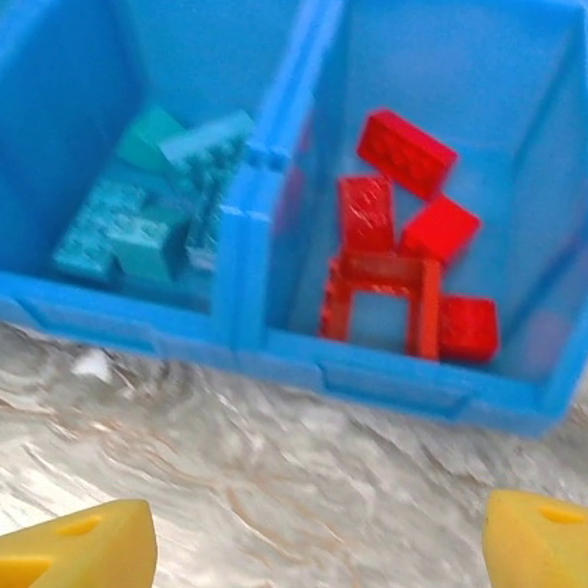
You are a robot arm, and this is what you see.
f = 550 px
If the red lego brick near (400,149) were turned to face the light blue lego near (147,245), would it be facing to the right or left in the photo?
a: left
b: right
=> a: left
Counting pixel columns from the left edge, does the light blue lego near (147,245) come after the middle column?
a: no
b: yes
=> a: no
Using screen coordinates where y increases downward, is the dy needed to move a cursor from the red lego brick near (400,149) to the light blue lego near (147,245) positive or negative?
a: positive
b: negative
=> a: positive
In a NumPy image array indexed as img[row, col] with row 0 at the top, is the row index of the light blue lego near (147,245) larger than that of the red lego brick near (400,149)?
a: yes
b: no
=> a: yes
